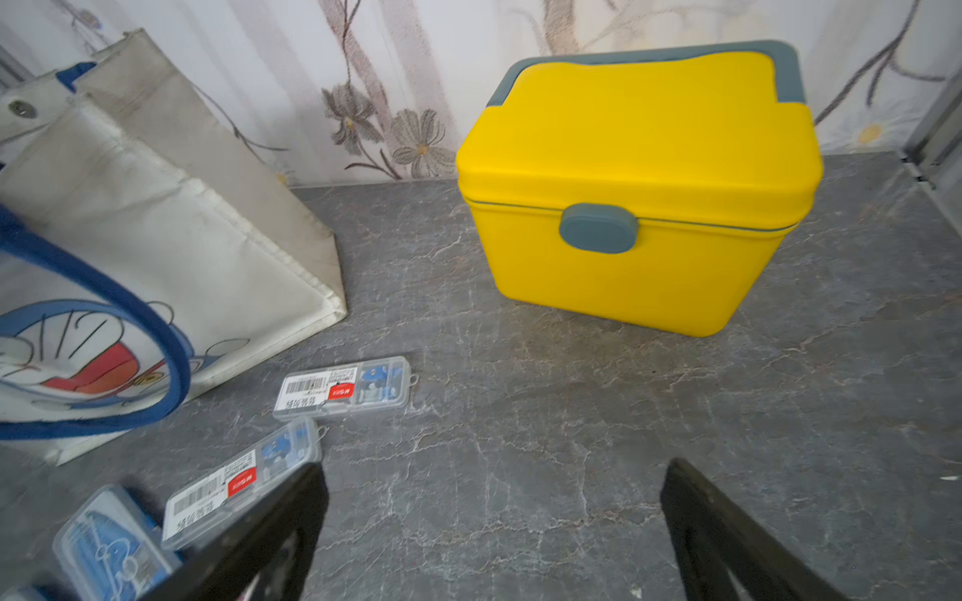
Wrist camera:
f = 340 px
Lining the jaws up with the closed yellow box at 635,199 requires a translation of 8.2 cm right and 4.6 cm up.
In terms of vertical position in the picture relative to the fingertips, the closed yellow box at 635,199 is further up.
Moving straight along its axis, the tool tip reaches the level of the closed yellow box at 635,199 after 13.3 cm.
